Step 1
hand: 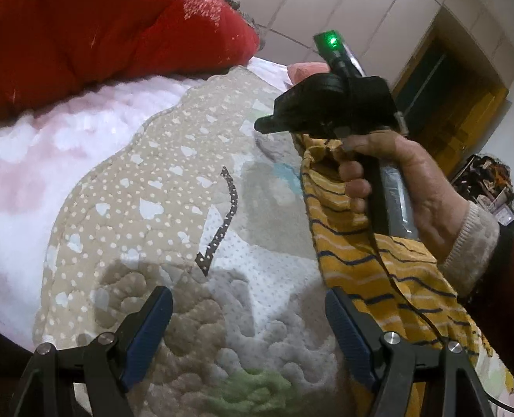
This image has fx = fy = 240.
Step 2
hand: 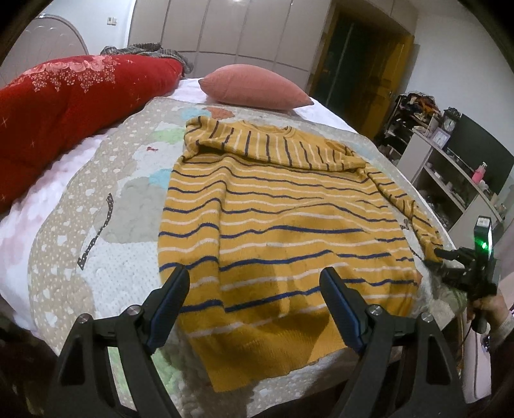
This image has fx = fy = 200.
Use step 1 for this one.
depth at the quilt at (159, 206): 0.16 m
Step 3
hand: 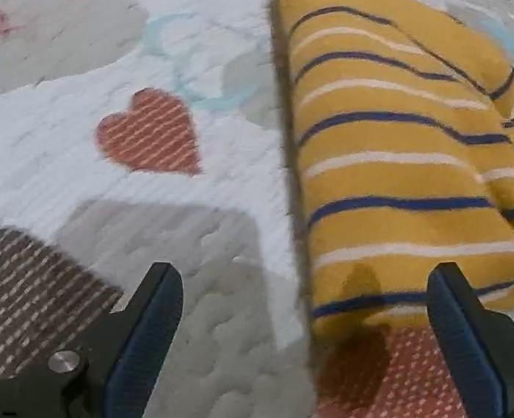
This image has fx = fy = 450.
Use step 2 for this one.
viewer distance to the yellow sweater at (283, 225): 0.22 m
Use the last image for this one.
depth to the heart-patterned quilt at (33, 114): 0.22 m
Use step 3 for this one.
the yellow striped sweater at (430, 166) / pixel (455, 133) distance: 0.03 m
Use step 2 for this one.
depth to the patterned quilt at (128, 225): 0.20 m
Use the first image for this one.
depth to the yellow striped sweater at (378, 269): 0.18 m
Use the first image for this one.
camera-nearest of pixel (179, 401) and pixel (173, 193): pixel (179, 401)
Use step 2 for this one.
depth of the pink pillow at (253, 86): 0.58 m
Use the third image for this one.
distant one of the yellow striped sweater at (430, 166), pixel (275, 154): pixel (275, 154)
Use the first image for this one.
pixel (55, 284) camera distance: 0.09 m
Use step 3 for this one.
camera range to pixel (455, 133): 0.21 m
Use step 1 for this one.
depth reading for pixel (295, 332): 0.14 m
